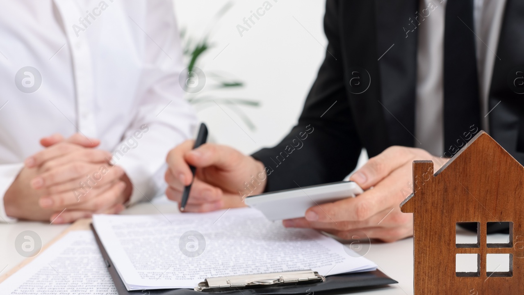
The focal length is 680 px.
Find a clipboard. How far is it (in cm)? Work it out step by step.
Location: (242, 291)
Edges: (117, 286), (395, 283)
Apparent span = sqrt((395 - 117)^2 + (286 - 283)^2) = 278 px
Real span: about 20.8 cm
Distance = focal length * real span / apparent span = 680 * 20.8 / 278 = 50.9 cm
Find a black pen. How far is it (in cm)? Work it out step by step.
Location: (197, 144)
Edges: (181, 210), (204, 124)
Apparent span = sqrt((204 - 181)^2 + (210 - 124)^2) = 89 px
Real span: about 10.1 cm
Distance = focal length * real span / apparent span = 680 * 10.1 / 89 = 77.2 cm
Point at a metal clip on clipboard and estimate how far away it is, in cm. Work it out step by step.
Location: (260, 281)
Edges: (195, 287), (324, 277)
Apparent span = sqrt((324 - 195)^2 + (287 - 277)^2) = 129 px
Real span: about 9.7 cm
Distance = focal length * real span / apparent span = 680 * 9.7 / 129 = 51.1 cm
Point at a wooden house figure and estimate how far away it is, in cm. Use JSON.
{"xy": [483, 204], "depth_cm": 46.5}
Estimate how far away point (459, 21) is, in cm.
80.6
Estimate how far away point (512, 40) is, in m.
0.765
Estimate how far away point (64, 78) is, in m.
0.975
